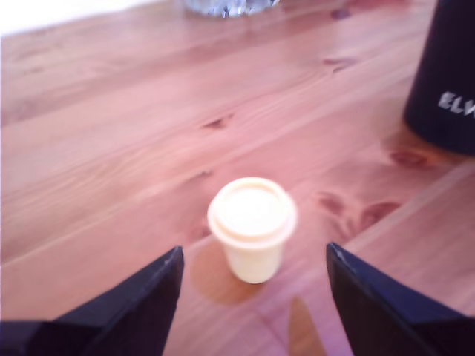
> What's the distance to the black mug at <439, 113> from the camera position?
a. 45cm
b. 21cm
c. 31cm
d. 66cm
b.
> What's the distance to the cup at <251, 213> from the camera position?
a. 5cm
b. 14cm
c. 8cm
b.
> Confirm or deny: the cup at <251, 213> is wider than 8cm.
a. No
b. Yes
a.
